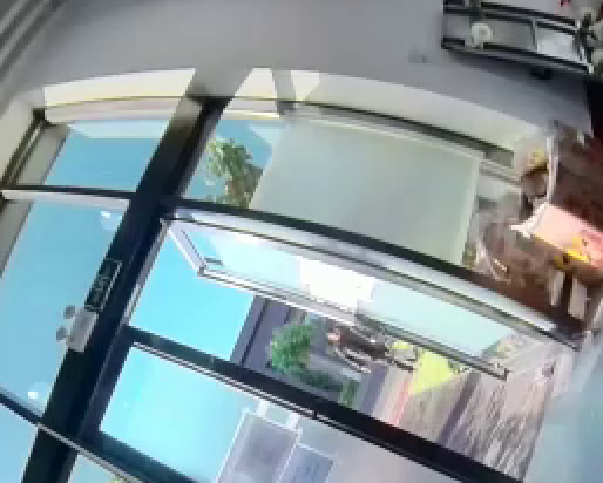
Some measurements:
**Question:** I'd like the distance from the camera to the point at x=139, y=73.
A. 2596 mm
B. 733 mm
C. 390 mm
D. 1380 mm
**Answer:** A. 2596 mm

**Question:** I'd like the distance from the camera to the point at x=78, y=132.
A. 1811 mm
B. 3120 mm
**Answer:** B. 3120 mm

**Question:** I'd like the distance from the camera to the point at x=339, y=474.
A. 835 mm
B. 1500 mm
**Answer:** B. 1500 mm

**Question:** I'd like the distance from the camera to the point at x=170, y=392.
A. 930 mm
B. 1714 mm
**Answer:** B. 1714 mm

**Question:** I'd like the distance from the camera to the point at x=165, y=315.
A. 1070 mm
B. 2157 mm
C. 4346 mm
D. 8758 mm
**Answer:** B. 2157 mm

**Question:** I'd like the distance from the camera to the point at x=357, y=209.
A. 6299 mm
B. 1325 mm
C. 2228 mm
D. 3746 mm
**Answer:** C. 2228 mm

